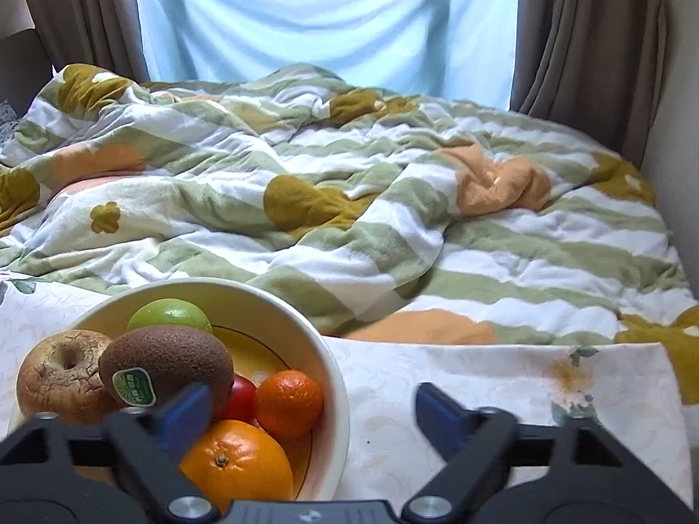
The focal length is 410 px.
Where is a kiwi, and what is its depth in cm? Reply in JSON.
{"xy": [169, 364], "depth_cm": 15.6}
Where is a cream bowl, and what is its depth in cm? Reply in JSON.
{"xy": [336, 389], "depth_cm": 19.3}
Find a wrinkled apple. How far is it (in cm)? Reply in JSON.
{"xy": [62, 375], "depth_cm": 17.1}
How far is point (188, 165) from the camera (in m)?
0.76
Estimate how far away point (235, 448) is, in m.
0.16
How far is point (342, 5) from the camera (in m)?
1.05
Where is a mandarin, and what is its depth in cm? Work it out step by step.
Pixel: (290, 402)
Endpoints: (261, 382), (315, 426)
Size in the image = sqrt((315 - 261)**2 + (426 - 382)**2) = 70 px
Actual size ~ 3.3 cm
Depth = focal length * actual size / size in the image = 410 * 3.3 / 70 = 19.3 cm
